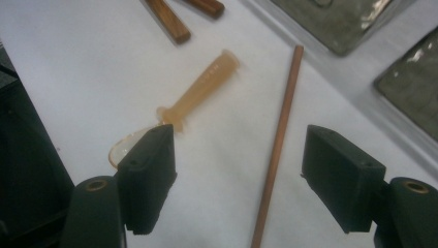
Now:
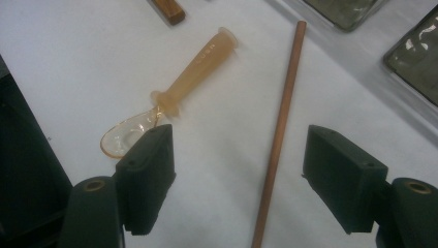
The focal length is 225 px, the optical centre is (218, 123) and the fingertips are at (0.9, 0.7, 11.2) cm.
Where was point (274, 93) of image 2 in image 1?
[272, 112]
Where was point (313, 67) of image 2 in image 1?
[309, 88]
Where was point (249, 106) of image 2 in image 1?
[249, 124]
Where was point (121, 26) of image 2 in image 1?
[130, 43]
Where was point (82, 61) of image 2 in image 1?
[92, 76]
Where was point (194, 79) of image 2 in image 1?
[198, 96]
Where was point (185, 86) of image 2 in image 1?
[189, 103]
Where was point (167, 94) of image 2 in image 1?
[172, 110]
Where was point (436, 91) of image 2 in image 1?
[422, 114]
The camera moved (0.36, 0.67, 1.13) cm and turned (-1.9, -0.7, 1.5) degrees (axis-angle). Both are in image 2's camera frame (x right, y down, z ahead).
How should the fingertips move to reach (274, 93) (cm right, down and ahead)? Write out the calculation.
In image 1: (272, 112)
Lens distortion: small
With the camera's turn undone = (272, 112) rotated by (1.9, 0.7, -1.5) degrees = (275, 103)
Parallax in y = 103 − 93 = 10 px
Pixels from centre = 103 − 123 = -20 px
Depth = (focal length × move down − pixels from centre × move ahead) ÷ parallax = (225 × 0.67 − (-20) × 1.13) ÷ 10 = (150.75 − (-22.6)) ÷ 10 = 173.35 ÷ 10 = 17.3 cm
Right of the camera = (x − centre x) × depth ÷ focal length = (274 − 218) × 17.3 ÷ 225 = 4.3 cm
Down from the camera = (y − centre y) × depth ÷ focal length = (93 − 123) × 17.3 ÷ 225 = -2.3 cm
From the fingertips = (right, down, depth) − fingertips = (4.3, -2.3, 17.3) − (0.9, 0.7, 11.2) = (3.4, -3.0, 6.1) cm
Between the fingers? no
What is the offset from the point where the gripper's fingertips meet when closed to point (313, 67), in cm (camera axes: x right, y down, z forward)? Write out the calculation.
In image 1: (309, 88)
Lens distortion: small
With the camera's turn undone = (309, 88) rotated by (1.9, 0.7, -1.5) degrees = (312, 78)
Parallax in y = 78 − 67 = 11 px
Pixels from centre = 78 − 123 = -45 px
Depth = (focal length × move down − pixels from centre × move ahead) ÷ parallax = (225 × 0.67 − (-45) × 1.13) ÷ 11 = (150.75 − (-50.85)) ÷ 11 = 201.6 ÷ 11 = 18.3 cm
Right of the camera = (x − centre x) × depth ÷ focal length = (313 − 218) × 18.3 ÷ 225 = 7.7 cm
Down from the camera = (y − centre y) × depth ÷ focal length = (67 − 123) × 18.3 ÷ 225 = -4.6 cm
From the fingertips = (right, down, depth) − fingertips = (7.7, -4.6, 18.3) − (0.9, 0.7, 11.2) = (6.8, -5.3, 7.1) cm
Between the fingers? no
